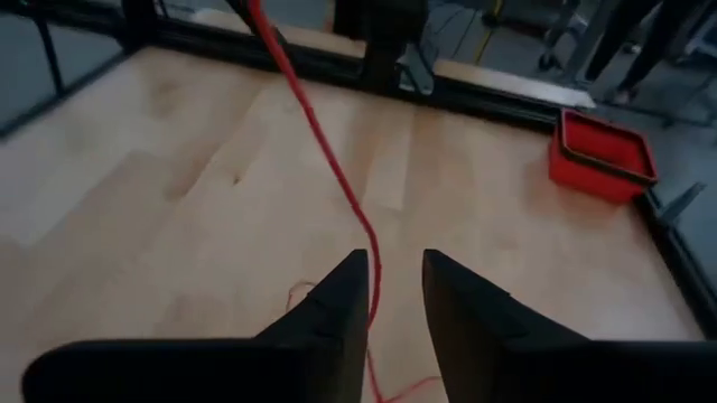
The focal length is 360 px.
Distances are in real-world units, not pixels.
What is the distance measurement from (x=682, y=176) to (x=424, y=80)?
7.053 ft

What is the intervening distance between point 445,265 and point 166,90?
50.1 centimetres

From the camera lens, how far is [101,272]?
0.948ft

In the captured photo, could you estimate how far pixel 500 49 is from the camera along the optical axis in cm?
261.8

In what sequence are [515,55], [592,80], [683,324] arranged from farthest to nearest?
[515,55]
[592,80]
[683,324]

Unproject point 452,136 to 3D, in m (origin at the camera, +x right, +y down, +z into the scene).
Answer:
(0.123, -0.092, 0.497)

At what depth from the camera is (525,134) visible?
0.528 m

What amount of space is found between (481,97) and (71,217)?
20.84 inches

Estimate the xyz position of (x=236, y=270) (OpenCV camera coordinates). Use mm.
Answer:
(-107, 58, 309)

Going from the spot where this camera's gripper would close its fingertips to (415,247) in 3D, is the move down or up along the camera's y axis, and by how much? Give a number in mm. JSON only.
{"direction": "down", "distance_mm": 26}

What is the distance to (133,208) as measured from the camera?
336 mm

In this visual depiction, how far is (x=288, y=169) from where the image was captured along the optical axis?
40.3cm

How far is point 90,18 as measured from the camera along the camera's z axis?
54.1cm

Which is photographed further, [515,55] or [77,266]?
[515,55]

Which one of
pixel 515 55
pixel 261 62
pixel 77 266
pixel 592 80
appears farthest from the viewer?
pixel 515 55

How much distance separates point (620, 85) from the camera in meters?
2.420

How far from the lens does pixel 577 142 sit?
0.497 meters

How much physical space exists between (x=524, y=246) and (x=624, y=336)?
114 mm

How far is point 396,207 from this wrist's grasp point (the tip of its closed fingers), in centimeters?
28.2

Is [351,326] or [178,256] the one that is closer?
[351,326]

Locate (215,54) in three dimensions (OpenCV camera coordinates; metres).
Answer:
(-0.219, -0.222, 0.539)

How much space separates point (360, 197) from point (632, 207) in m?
0.347

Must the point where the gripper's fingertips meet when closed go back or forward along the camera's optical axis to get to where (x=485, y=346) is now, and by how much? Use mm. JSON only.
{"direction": "back", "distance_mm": 47}

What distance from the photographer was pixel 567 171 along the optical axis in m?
0.444

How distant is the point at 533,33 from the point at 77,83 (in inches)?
124.87

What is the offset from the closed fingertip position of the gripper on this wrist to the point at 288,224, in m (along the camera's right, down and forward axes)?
(-0.082, 0.002, 0.243)

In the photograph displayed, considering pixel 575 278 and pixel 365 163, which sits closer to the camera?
pixel 575 278
